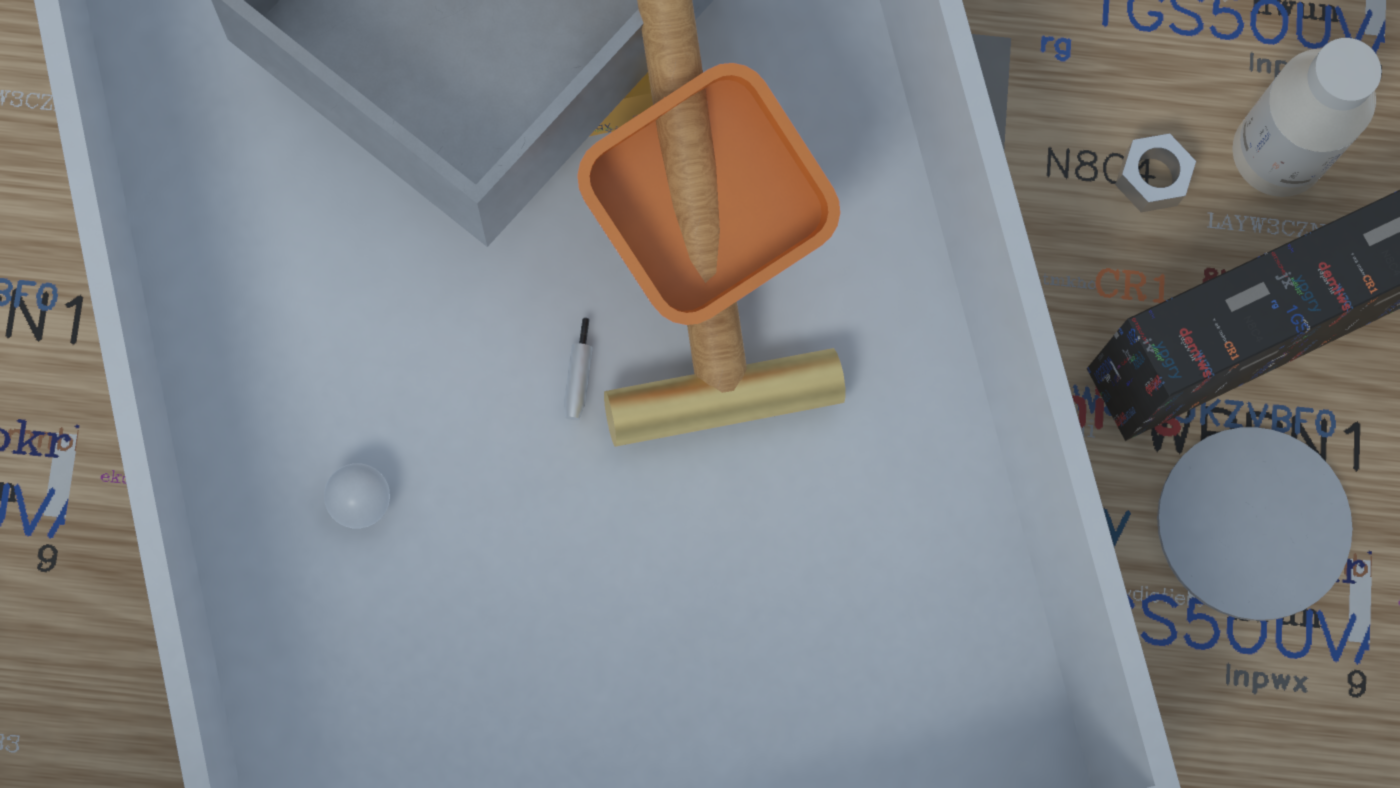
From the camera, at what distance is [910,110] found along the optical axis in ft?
4.099

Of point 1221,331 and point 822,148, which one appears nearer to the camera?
point 1221,331

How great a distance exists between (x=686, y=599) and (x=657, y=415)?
0.087 metres

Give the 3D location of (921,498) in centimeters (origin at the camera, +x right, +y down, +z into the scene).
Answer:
(10.5, 4.9, 120.6)

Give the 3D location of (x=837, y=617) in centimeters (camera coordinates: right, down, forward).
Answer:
(6.4, 10.4, 119.1)

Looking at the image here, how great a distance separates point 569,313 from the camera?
121.8 centimetres

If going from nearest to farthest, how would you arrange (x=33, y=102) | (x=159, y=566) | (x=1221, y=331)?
(x=159, y=566) → (x=1221, y=331) → (x=33, y=102)

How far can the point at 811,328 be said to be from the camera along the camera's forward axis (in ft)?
4.012

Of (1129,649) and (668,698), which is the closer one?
(1129,649)

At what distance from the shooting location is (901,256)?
123.4cm

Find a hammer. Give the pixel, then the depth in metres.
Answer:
(697, 216), 1.164 metres

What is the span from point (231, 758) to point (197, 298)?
0.722ft

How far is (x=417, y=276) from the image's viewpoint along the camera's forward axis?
1218 millimetres

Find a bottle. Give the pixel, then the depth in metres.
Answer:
(1308, 117), 1.170 metres

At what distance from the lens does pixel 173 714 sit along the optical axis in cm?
104.8

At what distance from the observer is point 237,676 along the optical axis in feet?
3.836

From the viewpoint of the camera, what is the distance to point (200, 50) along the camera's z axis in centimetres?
123.9

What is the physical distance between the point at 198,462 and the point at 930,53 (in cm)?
39.0

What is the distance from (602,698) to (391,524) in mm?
128
